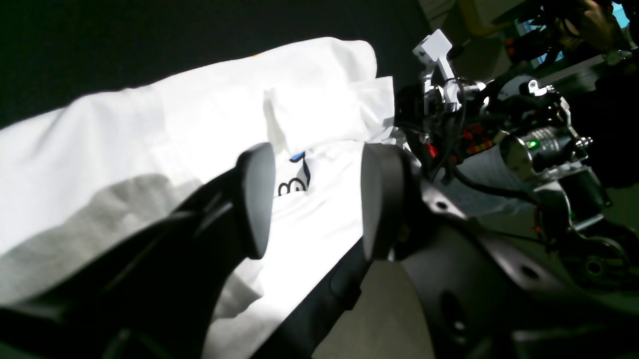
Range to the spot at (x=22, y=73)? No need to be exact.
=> About 15 cm
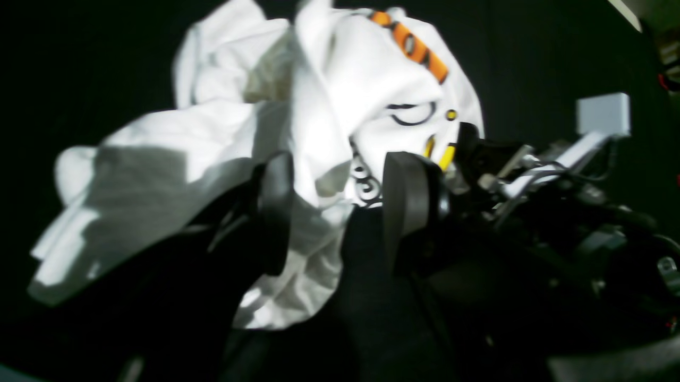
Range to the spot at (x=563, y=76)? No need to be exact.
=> About 42 cm
